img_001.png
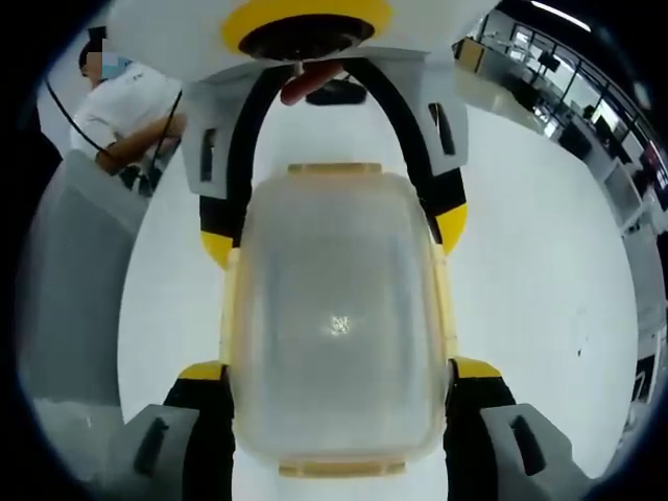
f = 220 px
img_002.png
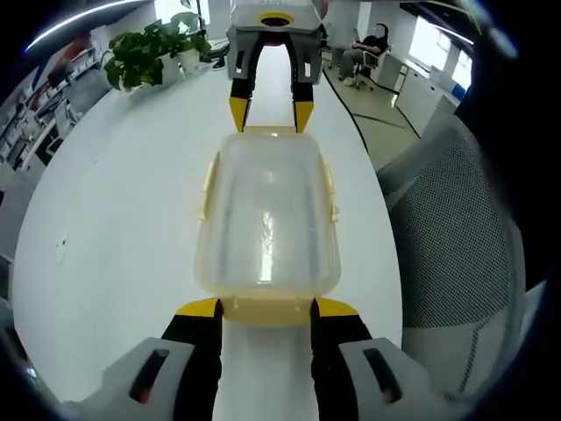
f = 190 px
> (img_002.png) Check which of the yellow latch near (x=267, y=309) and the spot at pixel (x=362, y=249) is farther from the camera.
the spot at pixel (x=362, y=249)
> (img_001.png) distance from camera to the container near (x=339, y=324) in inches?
6.4 in
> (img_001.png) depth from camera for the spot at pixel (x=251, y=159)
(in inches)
3.7 in
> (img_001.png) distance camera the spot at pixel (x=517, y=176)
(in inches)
9.7 in
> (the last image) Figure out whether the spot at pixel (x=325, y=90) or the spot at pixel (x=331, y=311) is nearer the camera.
the spot at pixel (x=331, y=311)
